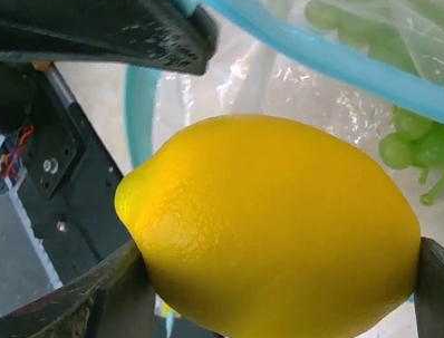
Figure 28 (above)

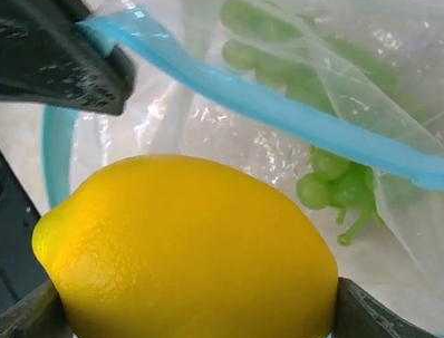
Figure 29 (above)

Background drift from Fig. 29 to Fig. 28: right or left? right
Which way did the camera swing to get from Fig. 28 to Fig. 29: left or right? right
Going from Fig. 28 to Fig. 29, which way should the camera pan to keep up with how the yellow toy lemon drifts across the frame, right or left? left
